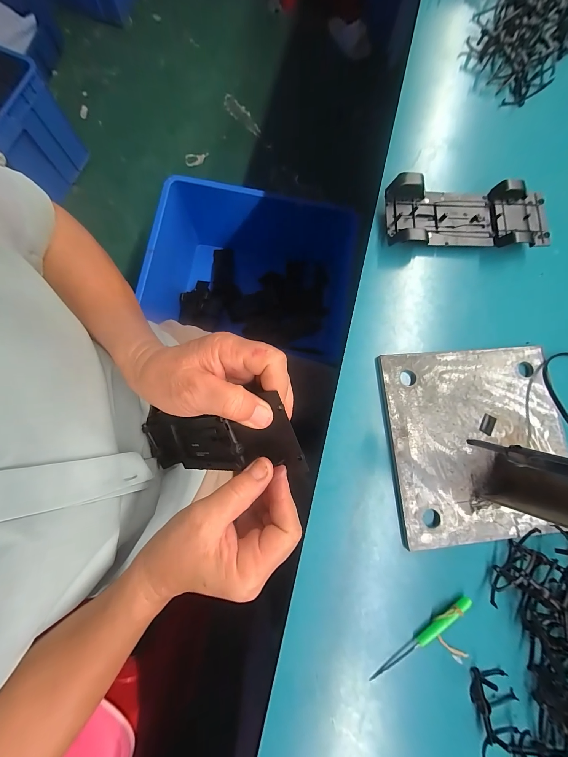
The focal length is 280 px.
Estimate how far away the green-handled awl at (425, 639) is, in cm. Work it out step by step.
Edge pixels: (371, 680), (469, 598)
Actual size ≈ 11.9 cm
Size in the image = √((469 − 371)² + (680 − 598)²) = 128 px
Distance from the camera = focal length × actual size ÷ size in the image = 280 × 11.9 ÷ 128 = 26.0 cm
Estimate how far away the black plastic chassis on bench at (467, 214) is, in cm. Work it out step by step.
Edge pixels: (385, 208), (544, 215)
Actual size ≈ 18.8 cm
Size in the image = √((544 − 385)² + (215 − 208)²) = 159 px
Distance from the camera = focal length × actual size ÷ size in the image = 280 × 18.8 ÷ 159 = 33.1 cm
